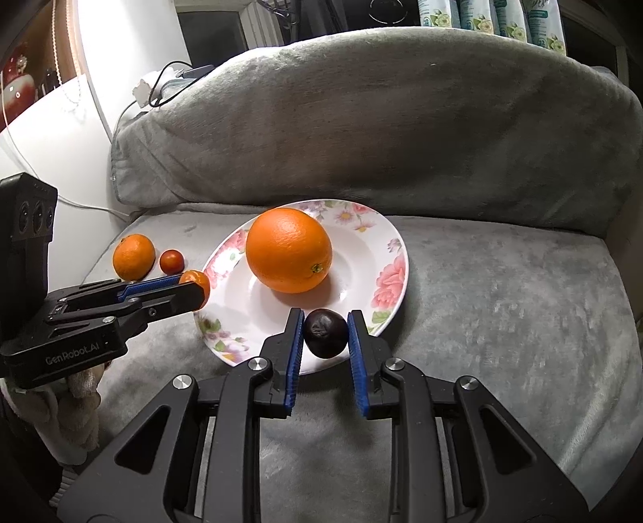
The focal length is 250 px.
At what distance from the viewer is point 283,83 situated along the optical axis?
18.6cm

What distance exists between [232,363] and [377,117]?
0.22 m

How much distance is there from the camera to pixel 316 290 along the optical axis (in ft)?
0.67

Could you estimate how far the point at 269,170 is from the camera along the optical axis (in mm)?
264

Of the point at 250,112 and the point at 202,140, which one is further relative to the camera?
the point at 202,140

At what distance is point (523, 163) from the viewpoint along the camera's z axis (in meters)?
0.16

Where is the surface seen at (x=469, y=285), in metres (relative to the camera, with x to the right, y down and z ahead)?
(0.118, 0.026, 0.175)

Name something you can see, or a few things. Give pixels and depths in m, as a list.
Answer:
- dark plum (324,331): 0.110 m
- red tomato (171,260): 0.256 m
- large orange (287,254): 0.165 m
- floral plate (382,289): 0.169 m

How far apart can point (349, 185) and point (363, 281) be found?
0.11 meters

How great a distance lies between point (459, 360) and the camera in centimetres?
13.6

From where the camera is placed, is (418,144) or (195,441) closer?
(195,441)

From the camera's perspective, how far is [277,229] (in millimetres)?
171

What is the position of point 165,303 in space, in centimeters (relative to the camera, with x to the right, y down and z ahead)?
(-9.2, 2.9, 12.0)

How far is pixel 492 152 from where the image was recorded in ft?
0.57

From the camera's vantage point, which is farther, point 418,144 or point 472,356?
point 418,144

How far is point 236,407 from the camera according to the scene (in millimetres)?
58

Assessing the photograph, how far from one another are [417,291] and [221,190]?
291 millimetres

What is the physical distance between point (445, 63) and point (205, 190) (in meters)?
0.36
